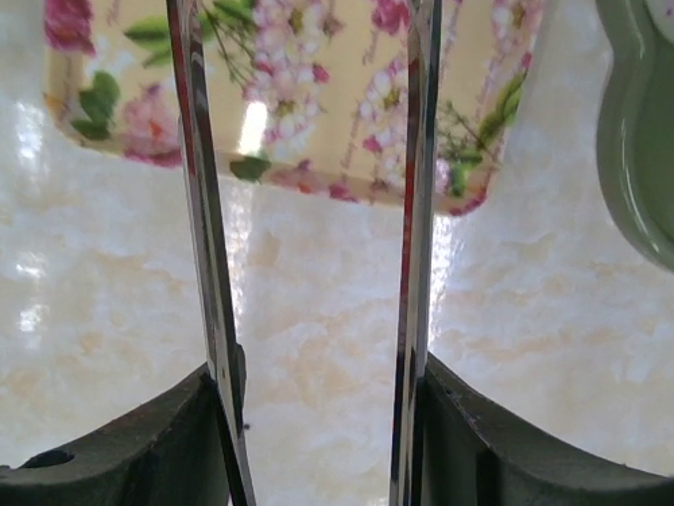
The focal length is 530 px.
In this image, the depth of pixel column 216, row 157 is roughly 0.261m.
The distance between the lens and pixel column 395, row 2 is 0.246m.
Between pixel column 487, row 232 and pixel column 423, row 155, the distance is 0.053m.
